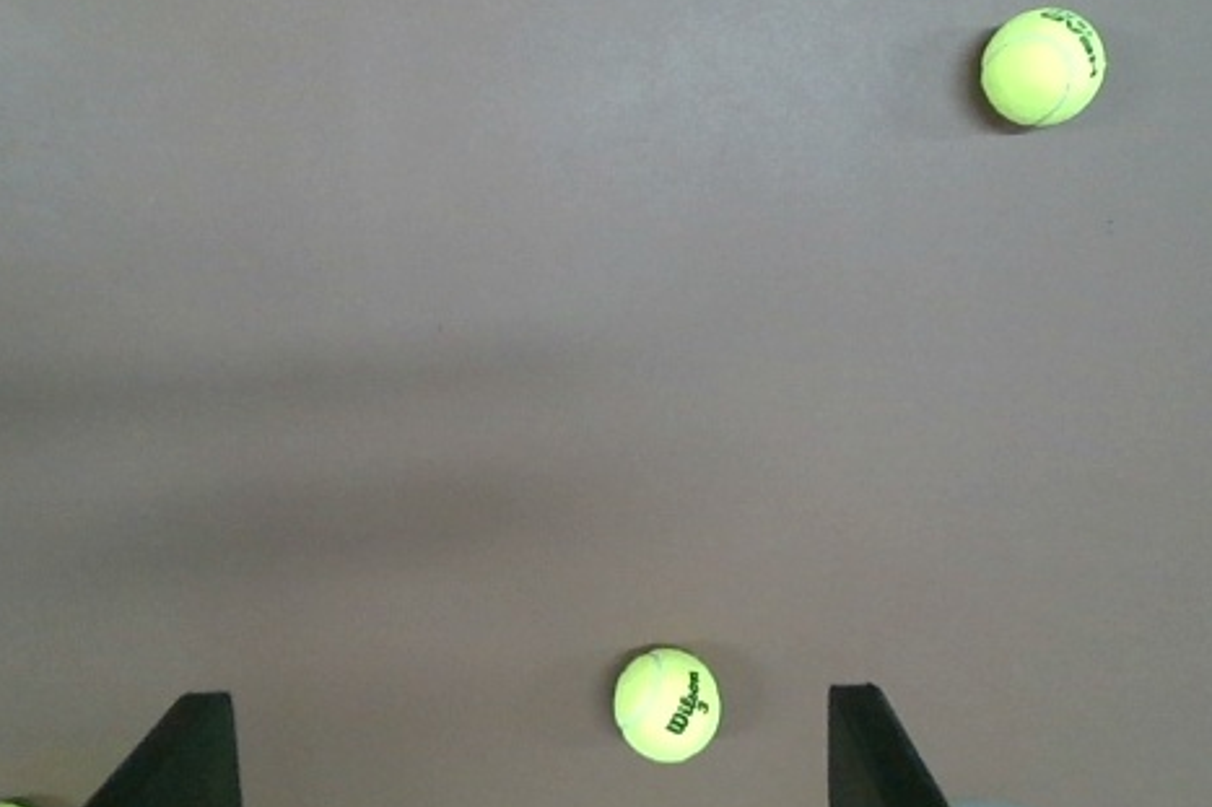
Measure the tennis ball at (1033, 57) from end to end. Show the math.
True size ~ 6.5 cm
Edge pixels: (1003, 27), (1083, 107)
Size in the image = sqrt((1083 - 1003)**2 + (107 - 27)**2) = 113 px
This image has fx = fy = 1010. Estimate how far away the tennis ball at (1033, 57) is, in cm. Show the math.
Distance from the camera = focal length * true size / size in the image = 1010 * 6.5 / 113 = 58.1 cm
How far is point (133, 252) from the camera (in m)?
0.638
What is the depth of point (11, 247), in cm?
63.7
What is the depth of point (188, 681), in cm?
68.1
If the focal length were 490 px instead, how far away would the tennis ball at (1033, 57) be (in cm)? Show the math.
Distance from the camera = focal length * true size / size in the image = 490 * 6.5 / 113 = 28.2 cm
